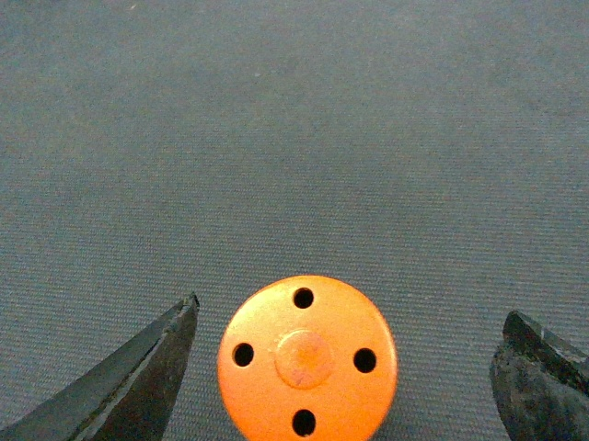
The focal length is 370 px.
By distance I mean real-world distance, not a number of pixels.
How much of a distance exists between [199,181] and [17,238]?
0.384 ft

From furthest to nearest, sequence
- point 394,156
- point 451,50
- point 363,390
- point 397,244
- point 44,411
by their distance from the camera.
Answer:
point 451,50 > point 394,156 > point 397,244 > point 363,390 > point 44,411

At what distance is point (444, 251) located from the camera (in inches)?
7.51

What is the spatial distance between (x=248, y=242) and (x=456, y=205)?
11.7cm

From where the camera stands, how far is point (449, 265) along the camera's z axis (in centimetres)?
18.6

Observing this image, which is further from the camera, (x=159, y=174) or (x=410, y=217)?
(x=159, y=174)

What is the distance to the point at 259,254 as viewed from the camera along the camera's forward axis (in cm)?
20.1

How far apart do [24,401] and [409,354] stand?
0.181 metres

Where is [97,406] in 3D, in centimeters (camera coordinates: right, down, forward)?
(-3.5, 3.0, 6.3)

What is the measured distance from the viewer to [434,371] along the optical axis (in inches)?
6.36

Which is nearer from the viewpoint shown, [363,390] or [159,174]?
[363,390]

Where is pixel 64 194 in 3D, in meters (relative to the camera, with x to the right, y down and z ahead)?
(-0.155, -0.023, 0.243)

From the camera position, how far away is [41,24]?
375 mm

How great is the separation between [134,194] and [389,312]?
0.560 ft

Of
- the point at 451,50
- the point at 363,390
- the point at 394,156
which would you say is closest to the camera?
the point at 363,390

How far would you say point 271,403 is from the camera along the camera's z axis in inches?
3.56

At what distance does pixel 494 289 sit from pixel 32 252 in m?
0.258

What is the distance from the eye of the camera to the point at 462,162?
22.0cm

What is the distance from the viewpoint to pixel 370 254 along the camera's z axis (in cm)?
19.4

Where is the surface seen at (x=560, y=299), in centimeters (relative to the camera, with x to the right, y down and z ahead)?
(12.1, 3.3, 17.2)

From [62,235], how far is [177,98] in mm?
130

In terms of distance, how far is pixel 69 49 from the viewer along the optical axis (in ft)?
1.125

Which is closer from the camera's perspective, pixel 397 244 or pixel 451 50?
pixel 397 244
